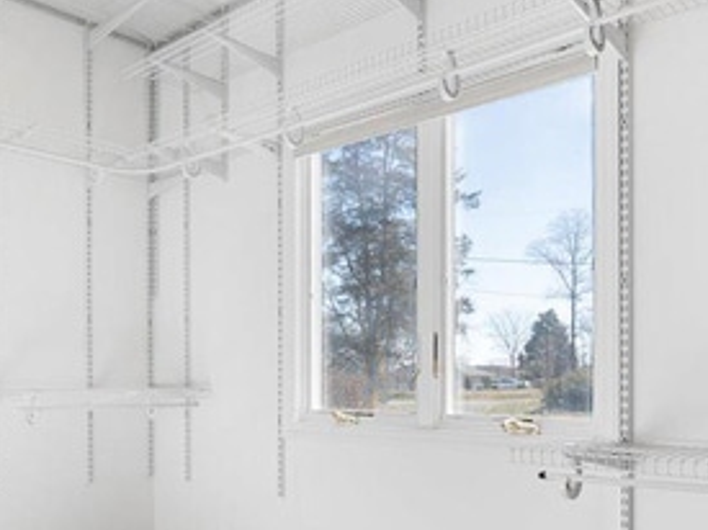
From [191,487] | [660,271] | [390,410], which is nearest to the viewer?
[660,271]

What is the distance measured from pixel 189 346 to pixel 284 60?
1467mm

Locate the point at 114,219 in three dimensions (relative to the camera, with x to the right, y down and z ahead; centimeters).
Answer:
(-127, -24, 406)

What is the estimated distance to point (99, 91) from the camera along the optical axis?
4077 mm

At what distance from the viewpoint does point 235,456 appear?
3.73 metres

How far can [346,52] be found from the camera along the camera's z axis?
3.53 metres

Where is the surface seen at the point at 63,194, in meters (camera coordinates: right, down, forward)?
(-1.45, -0.36, 3.81)

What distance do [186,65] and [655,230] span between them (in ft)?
8.06

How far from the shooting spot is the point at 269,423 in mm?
3612

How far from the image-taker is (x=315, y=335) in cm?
360

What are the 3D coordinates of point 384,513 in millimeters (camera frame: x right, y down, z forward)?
(120, 1019, 3185)

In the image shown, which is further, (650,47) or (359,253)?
(359,253)

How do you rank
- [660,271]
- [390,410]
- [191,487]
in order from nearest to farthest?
[660,271] → [390,410] → [191,487]

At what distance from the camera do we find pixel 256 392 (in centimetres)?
368

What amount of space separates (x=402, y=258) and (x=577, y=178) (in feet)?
2.42

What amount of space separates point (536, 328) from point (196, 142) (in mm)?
2008

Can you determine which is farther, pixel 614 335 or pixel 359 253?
pixel 359 253

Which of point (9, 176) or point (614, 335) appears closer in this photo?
point (614, 335)

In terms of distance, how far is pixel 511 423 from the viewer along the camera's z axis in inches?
114

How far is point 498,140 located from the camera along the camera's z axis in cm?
314

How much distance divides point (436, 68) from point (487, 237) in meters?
0.66

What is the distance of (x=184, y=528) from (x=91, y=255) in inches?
59.2

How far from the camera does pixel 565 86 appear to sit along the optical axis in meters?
3.00
